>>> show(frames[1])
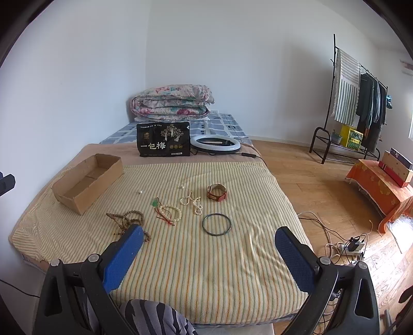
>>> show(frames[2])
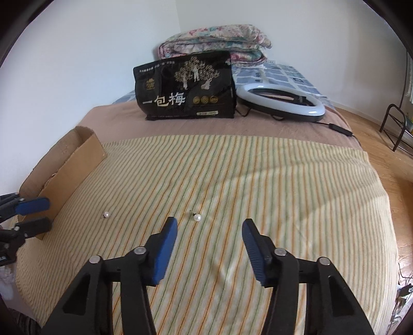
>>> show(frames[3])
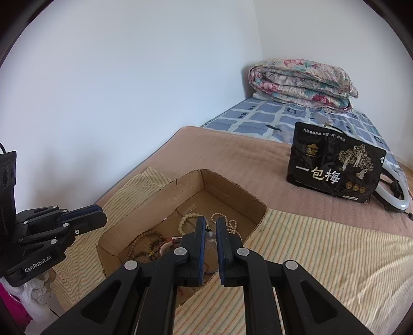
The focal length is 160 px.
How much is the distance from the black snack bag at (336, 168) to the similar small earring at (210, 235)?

approximately 1.0 feet

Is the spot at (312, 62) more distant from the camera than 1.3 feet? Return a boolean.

true

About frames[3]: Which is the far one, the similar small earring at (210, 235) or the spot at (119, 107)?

the spot at (119, 107)

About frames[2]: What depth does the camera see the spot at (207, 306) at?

approximately 0.4 feet

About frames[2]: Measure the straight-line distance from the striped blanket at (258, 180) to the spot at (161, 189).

approximately 0.4 feet

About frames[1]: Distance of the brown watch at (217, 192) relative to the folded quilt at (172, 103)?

approximately 3.6 feet

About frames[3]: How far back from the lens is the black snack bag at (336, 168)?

approximately 0.8 feet

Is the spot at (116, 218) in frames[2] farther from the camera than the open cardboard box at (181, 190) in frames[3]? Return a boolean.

false

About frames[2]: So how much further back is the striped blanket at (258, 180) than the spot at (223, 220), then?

approximately 0.1 feet

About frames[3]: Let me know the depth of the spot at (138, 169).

approximately 1.5 feet

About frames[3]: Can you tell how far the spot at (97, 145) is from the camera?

approximately 1.2 feet

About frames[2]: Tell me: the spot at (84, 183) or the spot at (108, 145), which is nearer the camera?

the spot at (84, 183)

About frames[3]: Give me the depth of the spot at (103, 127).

approximately 1.2 feet

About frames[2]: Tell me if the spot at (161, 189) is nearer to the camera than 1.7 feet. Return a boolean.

true

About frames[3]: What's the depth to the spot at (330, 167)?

approximately 0.9 feet

